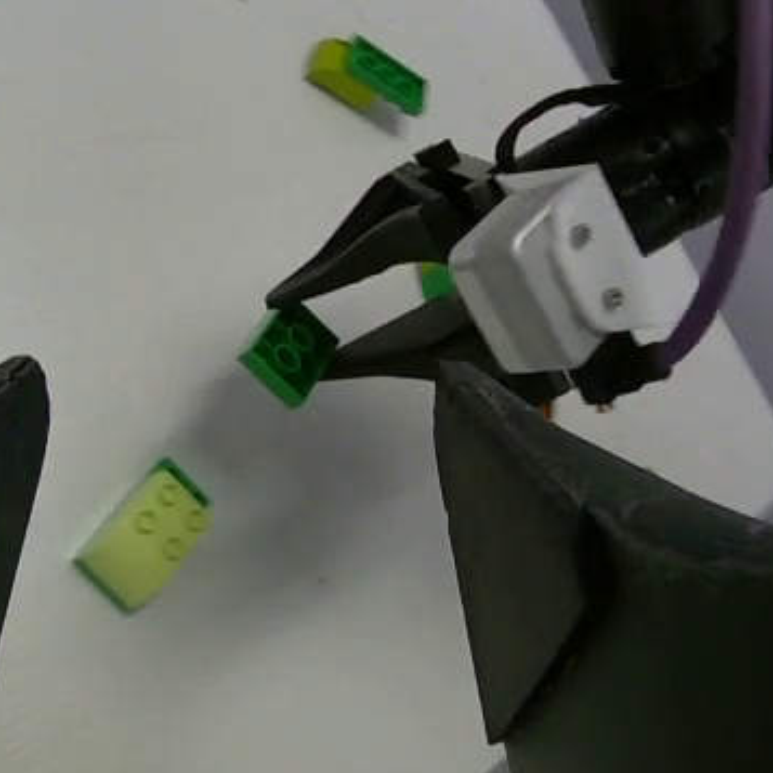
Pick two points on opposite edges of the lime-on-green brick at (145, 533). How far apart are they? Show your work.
Real size ≈ 3.5 cm
Opposite edges: (118, 510), (180, 564)
Size in pixels = √((180 − 118)² + (564 − 510)²) = 82 px
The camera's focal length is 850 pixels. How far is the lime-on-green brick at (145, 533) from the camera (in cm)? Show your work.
Distance from the camera = focal length × real size / size in pixels = 850 × 3.5 / 82 = 36.3 cm
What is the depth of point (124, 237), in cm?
44.8
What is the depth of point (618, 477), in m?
0.091
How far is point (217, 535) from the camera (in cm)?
40.7
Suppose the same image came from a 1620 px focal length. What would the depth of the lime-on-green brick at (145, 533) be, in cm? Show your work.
Distance from the camera = focal length × real size / size in pixels = 1620 × 3.5 / 82 = 69.1 cm
